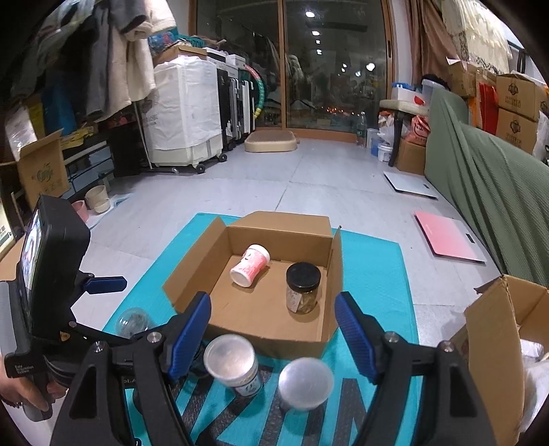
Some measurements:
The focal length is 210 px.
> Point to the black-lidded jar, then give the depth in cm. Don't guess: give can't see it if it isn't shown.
(303,287), 32 centimetres
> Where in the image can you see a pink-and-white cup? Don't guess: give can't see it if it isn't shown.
(250,265)
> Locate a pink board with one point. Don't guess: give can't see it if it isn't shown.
(450,236)
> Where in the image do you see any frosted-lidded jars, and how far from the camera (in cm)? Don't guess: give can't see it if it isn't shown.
(230,360), 20 centimetres
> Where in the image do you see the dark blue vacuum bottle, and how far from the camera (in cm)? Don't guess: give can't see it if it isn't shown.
can't see it
